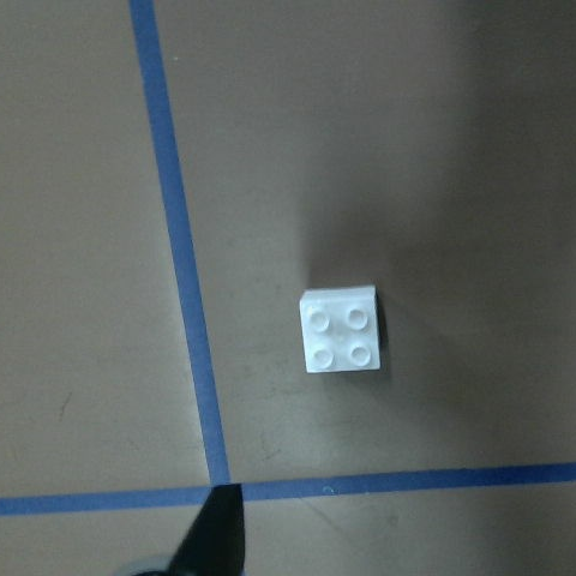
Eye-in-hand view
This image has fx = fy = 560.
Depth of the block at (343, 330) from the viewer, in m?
The depth is 0.234 meters.
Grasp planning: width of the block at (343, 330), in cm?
The block at (343, 330): about 3.2 centimeters.
